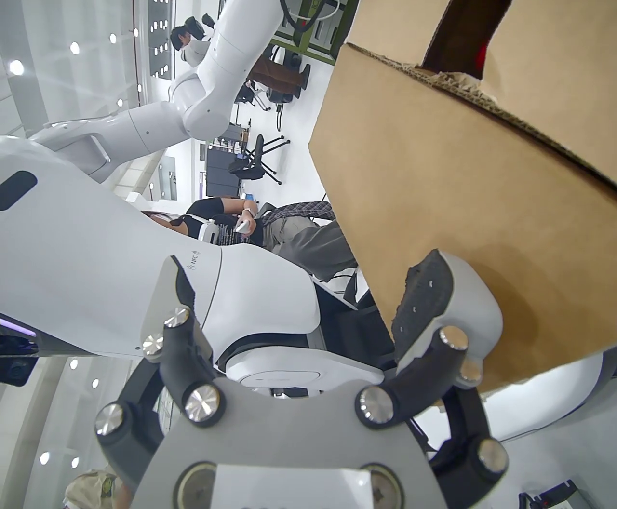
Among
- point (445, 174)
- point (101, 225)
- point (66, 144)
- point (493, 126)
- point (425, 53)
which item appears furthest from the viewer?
point (66, 144)

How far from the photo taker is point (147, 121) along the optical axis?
454mm

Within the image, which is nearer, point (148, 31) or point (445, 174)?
point (445, 174)

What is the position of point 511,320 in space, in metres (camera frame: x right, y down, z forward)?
(0.085, 0.031, 0.088)

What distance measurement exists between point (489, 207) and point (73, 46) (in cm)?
615.2

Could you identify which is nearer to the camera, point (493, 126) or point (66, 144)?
point (493, 126)

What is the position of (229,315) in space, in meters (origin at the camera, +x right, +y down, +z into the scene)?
(-0.110, 0.102, 0.329)

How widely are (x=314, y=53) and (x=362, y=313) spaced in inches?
61.87

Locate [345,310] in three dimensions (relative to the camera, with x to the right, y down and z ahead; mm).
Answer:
(127, 204, 715)

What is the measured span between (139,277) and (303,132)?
8.514 ft

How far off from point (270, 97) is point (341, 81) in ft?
10.544

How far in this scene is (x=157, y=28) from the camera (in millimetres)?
4499

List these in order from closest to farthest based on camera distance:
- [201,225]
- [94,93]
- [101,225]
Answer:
[101,225], [201,225], [94,93]

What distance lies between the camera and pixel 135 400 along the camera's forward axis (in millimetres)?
66

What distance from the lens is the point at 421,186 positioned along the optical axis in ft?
0.430

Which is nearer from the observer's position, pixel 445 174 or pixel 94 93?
pixel 445 174

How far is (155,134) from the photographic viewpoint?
1.541 feet

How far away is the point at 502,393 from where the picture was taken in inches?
15.69

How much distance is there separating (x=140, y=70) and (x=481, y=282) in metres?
7.482

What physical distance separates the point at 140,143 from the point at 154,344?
55.8 cm

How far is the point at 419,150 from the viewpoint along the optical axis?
13.4 cm

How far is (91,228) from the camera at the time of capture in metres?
0.277

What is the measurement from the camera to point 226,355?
35.3 cm
